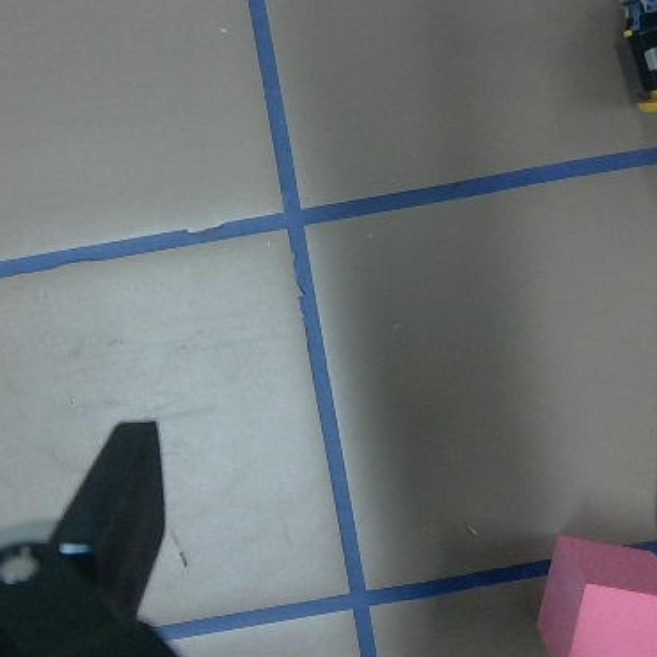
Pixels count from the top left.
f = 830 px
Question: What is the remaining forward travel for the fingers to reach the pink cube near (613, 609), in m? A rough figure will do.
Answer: 0.25 meters ahead.

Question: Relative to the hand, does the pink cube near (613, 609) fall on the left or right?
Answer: Right.

